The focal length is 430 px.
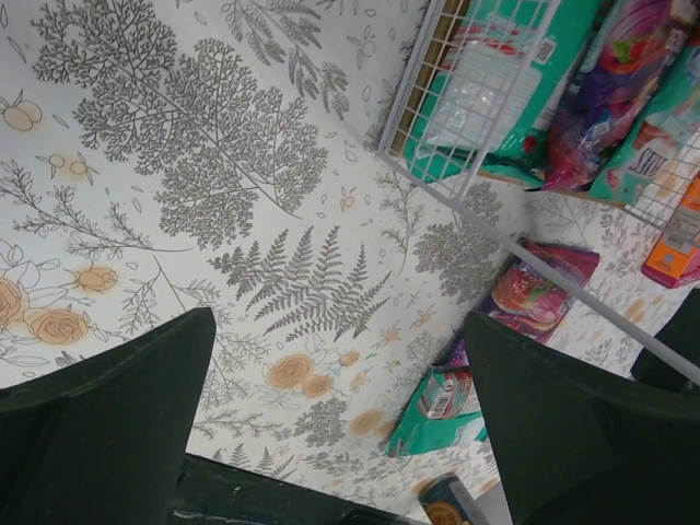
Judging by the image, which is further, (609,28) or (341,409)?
(341,409)

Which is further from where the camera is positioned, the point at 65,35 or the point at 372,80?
the point at 372,80

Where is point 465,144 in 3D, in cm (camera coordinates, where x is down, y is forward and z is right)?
(-7.0, 24.5, 7.1)

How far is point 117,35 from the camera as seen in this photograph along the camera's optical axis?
18.7 centimetres

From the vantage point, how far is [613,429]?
0.068 metres

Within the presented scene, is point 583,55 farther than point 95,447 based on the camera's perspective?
Yes

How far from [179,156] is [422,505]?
646 millimetres

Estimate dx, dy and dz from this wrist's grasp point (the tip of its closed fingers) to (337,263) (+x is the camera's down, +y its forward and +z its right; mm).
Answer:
(-21, 168, -2)

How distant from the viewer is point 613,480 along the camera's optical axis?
6.8 centimetres

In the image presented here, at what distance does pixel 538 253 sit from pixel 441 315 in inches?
4.16

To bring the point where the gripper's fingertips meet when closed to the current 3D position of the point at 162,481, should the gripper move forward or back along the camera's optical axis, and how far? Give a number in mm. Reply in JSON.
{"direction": "back", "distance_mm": 42}

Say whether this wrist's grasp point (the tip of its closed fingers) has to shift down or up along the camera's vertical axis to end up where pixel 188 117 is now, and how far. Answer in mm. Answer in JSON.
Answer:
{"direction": "up", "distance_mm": 94}

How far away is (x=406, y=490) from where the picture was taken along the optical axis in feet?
2.063

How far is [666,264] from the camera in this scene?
51.6cm

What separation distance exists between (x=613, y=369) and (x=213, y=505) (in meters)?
0.658

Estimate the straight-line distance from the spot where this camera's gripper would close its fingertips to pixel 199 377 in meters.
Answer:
0.049

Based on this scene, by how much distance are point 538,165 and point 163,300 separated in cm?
26.2

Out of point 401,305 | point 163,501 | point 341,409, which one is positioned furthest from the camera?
point 341,409

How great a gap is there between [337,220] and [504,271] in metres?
0.205

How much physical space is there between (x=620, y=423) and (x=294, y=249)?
0.798 feet

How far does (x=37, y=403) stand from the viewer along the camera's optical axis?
2.58 inches

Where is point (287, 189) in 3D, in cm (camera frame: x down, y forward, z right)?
(-4.7, 26.6, -3.4)

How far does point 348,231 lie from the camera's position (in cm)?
30.5

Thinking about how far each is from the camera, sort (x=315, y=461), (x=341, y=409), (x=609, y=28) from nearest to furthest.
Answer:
(x=609, y=28) → (x=341, y=409) → (x=315, y=461)

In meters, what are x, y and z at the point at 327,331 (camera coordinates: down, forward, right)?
(0.054, 0.356, -0.011)

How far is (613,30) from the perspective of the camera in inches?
9.10

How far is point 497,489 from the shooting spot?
83.0cm
